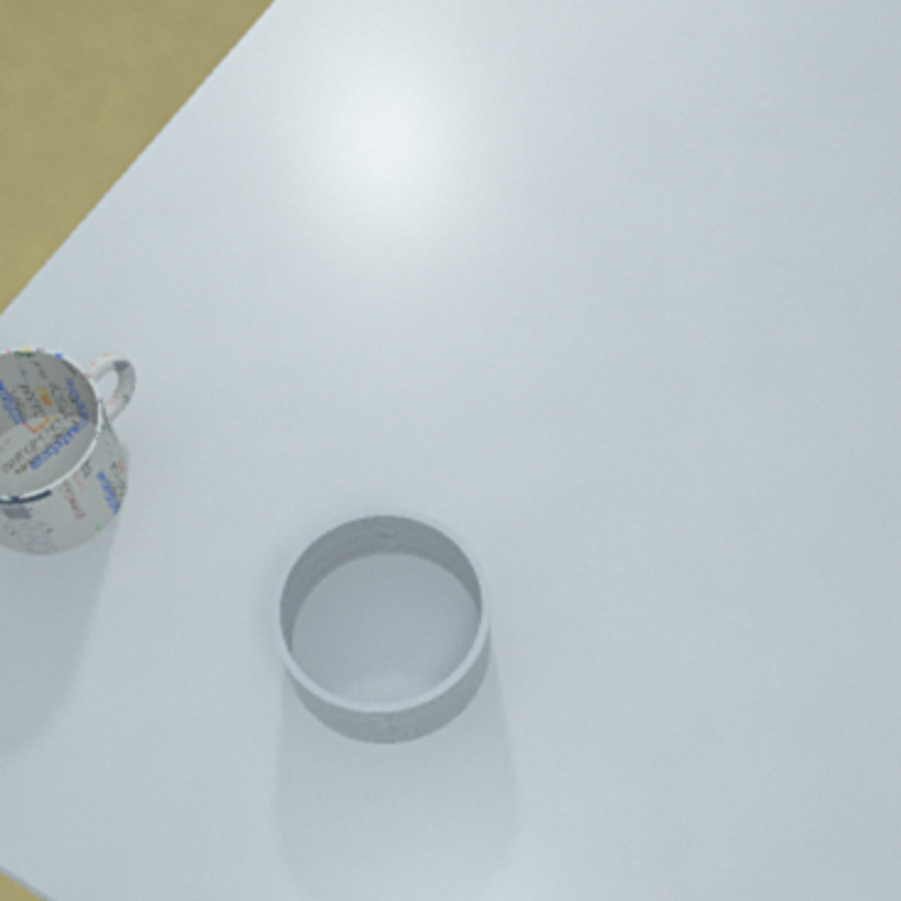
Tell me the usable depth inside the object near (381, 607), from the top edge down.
1.8 inches.
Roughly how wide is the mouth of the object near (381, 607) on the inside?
4.1 inches.
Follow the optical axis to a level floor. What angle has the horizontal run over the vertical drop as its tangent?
28°.
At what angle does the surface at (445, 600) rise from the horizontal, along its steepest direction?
0°.
